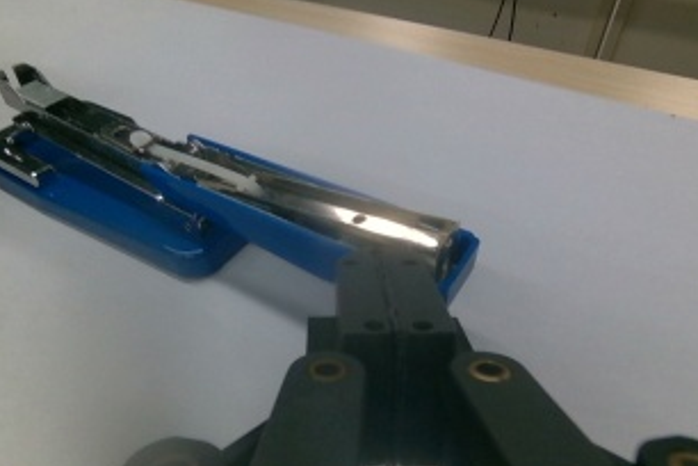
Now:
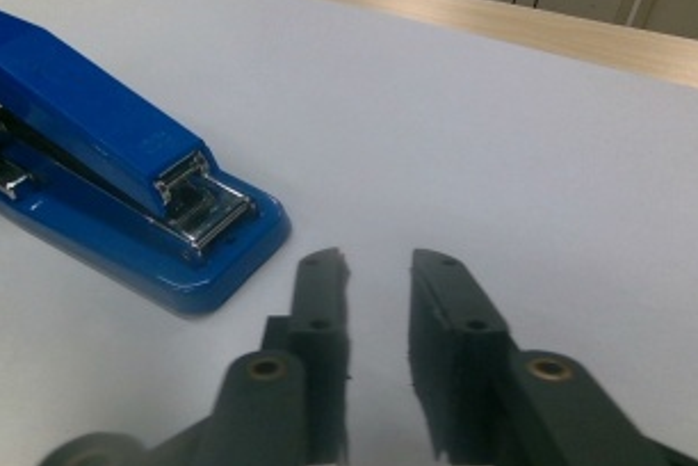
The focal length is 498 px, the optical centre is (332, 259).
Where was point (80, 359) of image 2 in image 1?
[97, 314]
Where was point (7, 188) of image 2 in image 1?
[32, 177]
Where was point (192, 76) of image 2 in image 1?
[191, 90]
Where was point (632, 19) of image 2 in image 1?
[601, 53]
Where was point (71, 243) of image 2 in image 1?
[88, 222]
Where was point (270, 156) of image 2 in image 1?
[260, 155]
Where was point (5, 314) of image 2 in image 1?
[30, 280]
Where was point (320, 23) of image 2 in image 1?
[305, 47]
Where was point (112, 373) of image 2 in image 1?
[124, 324]
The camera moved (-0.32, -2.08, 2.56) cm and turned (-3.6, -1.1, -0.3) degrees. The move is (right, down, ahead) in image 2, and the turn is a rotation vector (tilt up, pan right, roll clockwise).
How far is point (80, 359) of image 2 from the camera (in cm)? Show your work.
Same point in image 1: (97, 314)
Lens distortion: small
Corrected for the turn = (97, 314) rotated by (3.6, 1.1, 0.3) degrees = (109, 281)
Shift in y = 281 - 359 = -78 px
Pixels from centre = 281 - 259 = 22 px
Depth = (focal length · move down - pixels from centre · move ahead) / shift = (498 · (-2.08) - 22 · 2.56) / (-78) = (-1035.84 - 56.32) / (-78) = -1092.16 / (-78) = 14.0 cm
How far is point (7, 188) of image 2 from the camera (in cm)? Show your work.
Same point in image 1: (32, 177)
Lens distortion: small
Corrected for the turn = (32, 177) rotated by (3.6, 1.1, 0.3) degrees = (42, 144)
Shift in y = 144 - 188 = -44 px
Pixels from centre = 144 - 259 = -115 px
Depth = (focal length · move down - pixels from centre · move ahead) / shift = (498 · (-2.08) - (-115) · 2.56) / (-44) = (-1035.84 - (-294.4)) / (-44) = -741.44 / (-44) = 16.9 cm
